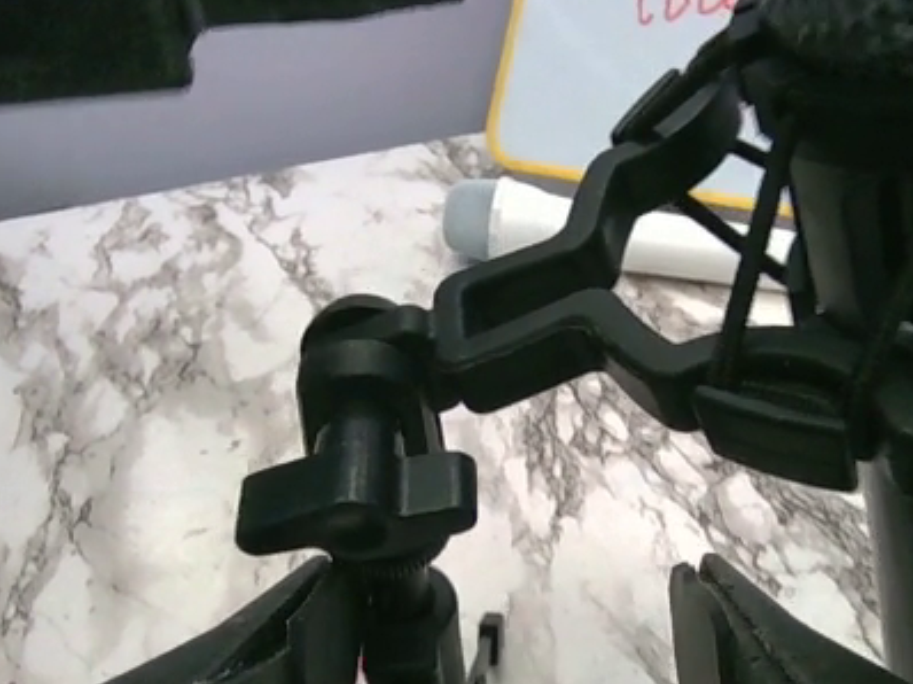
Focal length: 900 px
Euclidean distance to the black mic tripod at (379, 494) from fingertips (centimetres)	3.5
